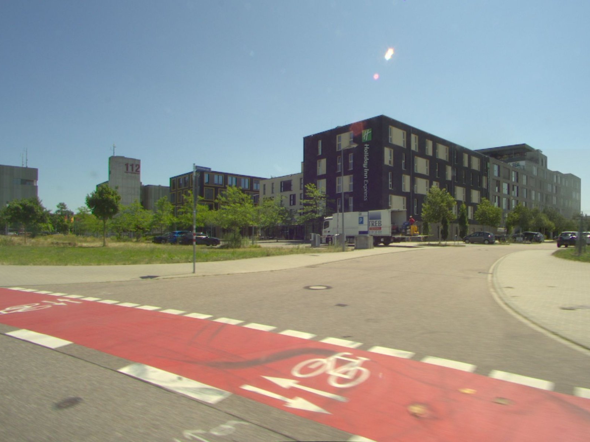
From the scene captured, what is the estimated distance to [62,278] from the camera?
11.9 metres

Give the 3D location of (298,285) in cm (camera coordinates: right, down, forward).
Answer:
(11, 172, 1005)

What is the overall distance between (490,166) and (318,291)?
73678mm

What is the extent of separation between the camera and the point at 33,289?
32.4 ft

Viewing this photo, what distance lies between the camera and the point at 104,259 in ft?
62.9

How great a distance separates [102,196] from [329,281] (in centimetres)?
3140

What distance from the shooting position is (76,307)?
7.48 metres

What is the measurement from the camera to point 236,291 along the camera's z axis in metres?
8.99

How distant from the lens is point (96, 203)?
35.4m

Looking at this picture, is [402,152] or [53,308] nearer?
[53,308]

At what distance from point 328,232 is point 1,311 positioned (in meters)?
33.5

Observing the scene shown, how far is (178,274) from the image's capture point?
508 inches

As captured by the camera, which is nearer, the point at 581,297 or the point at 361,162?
the point at 581,297

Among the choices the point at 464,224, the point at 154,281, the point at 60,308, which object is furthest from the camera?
the point at 464,224

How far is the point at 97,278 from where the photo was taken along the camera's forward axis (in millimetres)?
11759

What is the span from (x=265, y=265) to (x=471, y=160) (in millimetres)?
60831

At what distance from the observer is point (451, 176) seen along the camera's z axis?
195 ft

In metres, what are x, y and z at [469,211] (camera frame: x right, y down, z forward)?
(31.60, -1.71, 63.78)

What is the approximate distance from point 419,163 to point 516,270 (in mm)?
40562

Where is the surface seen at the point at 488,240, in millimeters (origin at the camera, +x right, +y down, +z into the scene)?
(22910, 2256, 41579)

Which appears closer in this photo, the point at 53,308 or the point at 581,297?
the point at 53,308

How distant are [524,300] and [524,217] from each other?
51571mm

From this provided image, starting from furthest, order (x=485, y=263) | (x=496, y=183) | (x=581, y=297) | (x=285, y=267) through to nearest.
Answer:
(x=496, y=183)
(x=485, y=263)
(x=285, y=267)
(x=581, y=297)
